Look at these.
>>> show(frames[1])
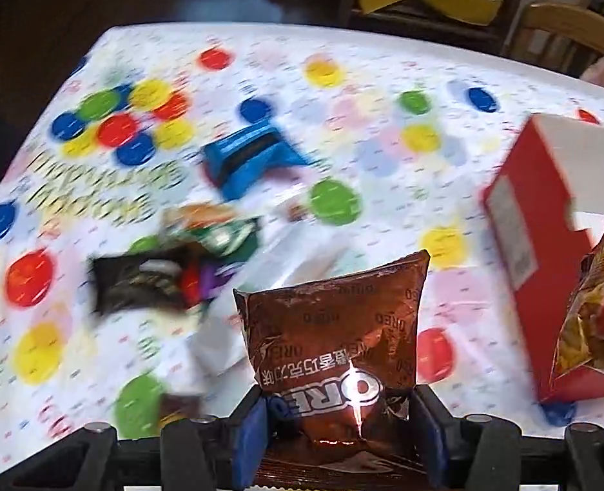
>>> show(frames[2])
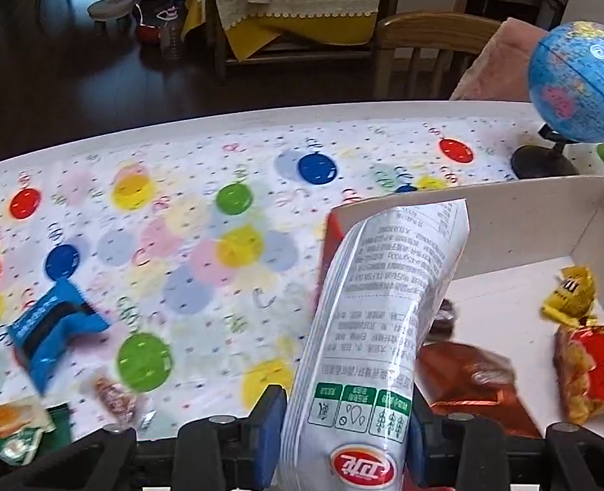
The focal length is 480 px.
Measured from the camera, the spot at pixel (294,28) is 1.885 m away.
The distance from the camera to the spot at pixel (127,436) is 0.094 m.
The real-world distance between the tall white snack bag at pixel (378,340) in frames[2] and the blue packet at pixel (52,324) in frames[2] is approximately 0.286 m.
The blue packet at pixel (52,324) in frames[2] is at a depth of 0.321 m.
